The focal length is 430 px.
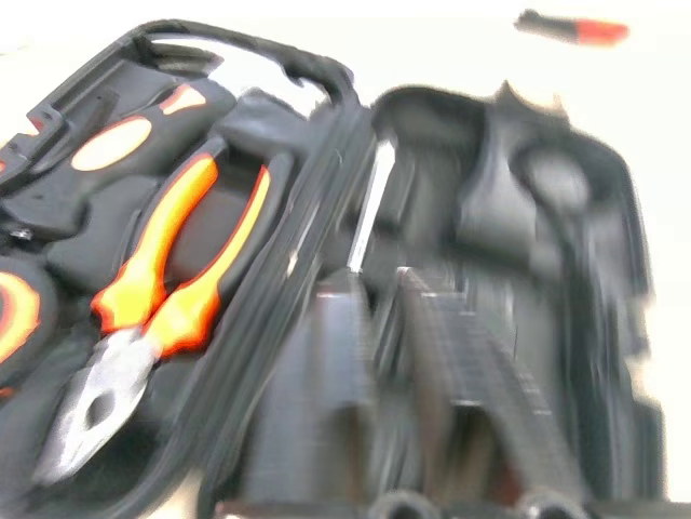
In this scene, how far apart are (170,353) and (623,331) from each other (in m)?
0.171

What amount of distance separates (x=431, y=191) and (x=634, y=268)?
0.308 feet

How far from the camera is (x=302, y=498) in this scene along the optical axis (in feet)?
0.202

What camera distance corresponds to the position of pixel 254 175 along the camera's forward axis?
0.659ft

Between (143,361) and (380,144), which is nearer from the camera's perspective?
(143,361)

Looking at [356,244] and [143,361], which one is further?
[356,244]

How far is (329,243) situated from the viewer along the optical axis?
177mm

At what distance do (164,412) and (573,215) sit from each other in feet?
0.631

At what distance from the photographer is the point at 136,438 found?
0.132 meters

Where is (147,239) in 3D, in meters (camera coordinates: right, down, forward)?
(-0.078, -0.008, 0.168)

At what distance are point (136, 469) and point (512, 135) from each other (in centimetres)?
21.9

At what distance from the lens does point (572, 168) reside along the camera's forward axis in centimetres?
21.5

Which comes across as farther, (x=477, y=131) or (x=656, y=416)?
(x=477, y=131)

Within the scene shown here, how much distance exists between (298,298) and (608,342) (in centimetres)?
12.2

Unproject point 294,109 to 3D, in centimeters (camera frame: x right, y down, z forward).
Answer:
(-2.7, -7.8, 22.1)

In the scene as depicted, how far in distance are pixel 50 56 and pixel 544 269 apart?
0.297m

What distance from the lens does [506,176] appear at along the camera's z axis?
209 millimetres

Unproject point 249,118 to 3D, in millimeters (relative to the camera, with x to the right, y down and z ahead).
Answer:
(-48, -72, 214)

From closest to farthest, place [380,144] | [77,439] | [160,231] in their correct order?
1. [77,439]
2. [160,231]
3. [380,144]

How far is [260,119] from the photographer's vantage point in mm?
214

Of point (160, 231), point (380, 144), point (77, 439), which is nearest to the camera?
point (77, 439)

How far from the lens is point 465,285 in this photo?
184 millimetres

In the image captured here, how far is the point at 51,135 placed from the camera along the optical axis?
0.619 feet
